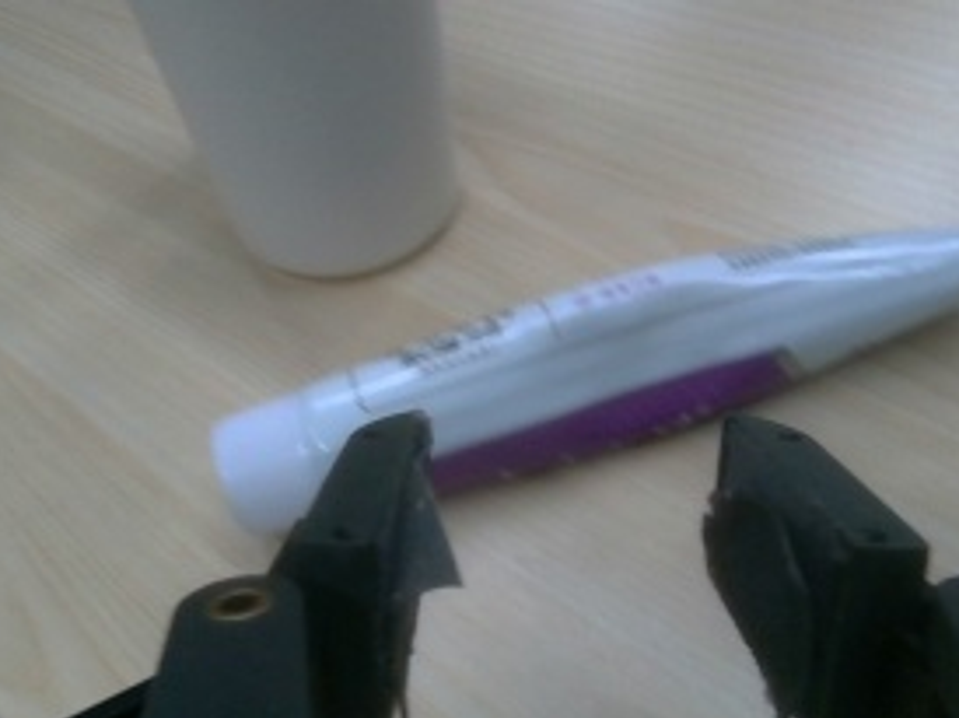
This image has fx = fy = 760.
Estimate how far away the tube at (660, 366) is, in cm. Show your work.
Physical span ≈ 3.6 cm
Edges: (631, 270), (678, 424)
Apparent span = √((678 − 631)² + (424 − 270)²) = 161 px
Distance from the camera = focal length × physical span ÷ apparent span = 760 × 3.6 ÷ 161 = 17.0 cm
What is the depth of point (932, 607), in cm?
6.9
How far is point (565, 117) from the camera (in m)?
0.26
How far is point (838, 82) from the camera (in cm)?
26.2
